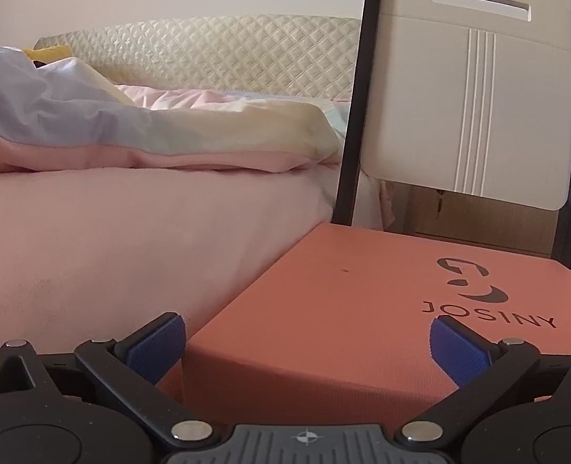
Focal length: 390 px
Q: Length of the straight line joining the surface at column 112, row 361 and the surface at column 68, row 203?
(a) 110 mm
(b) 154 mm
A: b
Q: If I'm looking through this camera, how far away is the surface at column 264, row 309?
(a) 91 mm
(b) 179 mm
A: b
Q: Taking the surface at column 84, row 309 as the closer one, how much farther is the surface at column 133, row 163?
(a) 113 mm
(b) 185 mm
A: b
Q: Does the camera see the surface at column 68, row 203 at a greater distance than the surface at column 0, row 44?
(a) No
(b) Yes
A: a
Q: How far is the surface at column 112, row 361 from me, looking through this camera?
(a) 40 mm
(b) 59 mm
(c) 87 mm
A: c
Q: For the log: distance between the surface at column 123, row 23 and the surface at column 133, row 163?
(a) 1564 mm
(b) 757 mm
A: a
